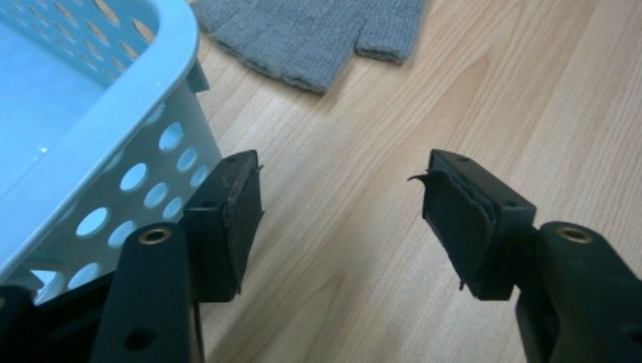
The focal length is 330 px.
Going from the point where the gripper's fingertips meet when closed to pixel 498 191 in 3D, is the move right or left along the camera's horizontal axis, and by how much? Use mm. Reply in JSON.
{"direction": "right", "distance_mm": 38}

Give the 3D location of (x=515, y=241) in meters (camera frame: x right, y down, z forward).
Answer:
(0.044, 0.014, 0.074)

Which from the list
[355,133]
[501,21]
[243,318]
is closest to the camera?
[243,318]

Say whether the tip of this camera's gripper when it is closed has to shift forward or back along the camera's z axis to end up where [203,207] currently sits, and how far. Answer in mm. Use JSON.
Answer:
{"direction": "back", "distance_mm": 35}

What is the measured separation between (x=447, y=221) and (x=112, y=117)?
3.40 inches

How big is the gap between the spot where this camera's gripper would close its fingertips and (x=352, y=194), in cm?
4.2

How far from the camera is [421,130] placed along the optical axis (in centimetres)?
16.1

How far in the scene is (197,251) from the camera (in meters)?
0.074

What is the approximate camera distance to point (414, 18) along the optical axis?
7.02 inches

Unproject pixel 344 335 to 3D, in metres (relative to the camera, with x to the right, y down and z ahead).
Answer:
(0.009, 0.059, 0.126)

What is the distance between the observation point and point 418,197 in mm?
148

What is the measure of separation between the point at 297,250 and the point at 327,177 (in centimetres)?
3.5

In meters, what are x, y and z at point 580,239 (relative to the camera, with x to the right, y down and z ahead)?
(0.054, 0.012, 0.068)

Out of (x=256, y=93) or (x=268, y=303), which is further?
(x=256, y=93)

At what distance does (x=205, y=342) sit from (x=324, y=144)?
0.096m

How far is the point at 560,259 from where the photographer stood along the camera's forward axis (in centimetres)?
6.2

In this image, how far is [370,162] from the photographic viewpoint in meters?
0.154

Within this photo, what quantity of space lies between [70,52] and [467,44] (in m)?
0.199

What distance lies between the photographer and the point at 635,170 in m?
0.156

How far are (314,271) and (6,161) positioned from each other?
0.147 m

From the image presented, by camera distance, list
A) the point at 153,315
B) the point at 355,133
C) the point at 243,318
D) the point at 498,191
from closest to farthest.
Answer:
the point at 153,315 → the point at 498,191 → the point at 243,318 → the point at 355,133

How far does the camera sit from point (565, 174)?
0.154 metres

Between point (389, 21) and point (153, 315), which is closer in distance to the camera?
point (153, 315)

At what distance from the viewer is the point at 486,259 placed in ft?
0.250

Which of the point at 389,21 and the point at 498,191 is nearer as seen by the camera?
the point at 498,191

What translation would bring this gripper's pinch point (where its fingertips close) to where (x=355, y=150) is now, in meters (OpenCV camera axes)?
(0.011, -0.010, 0.048)

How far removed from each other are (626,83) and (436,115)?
108 mm
